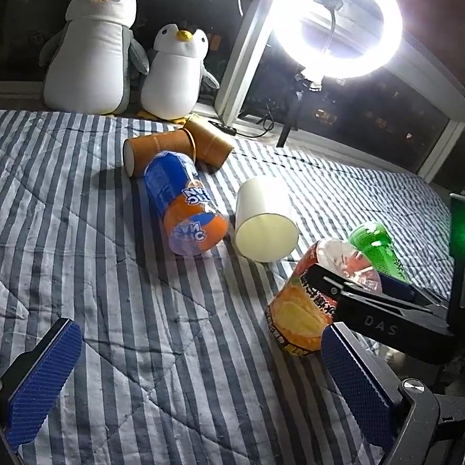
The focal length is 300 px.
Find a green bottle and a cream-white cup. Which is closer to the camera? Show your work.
Green bottle: at (372, 239), depth: about 37.2 cm
Cream-white cup: at (266, 230), depth: about 32.1 cm
Comparison: 32.1 < 37.2
Answer: cream-white cup
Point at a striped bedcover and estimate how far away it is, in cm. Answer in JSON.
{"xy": [182, 424], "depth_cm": 19.4}
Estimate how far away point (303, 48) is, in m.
0.489
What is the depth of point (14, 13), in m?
0.417
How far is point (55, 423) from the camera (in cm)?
16.3
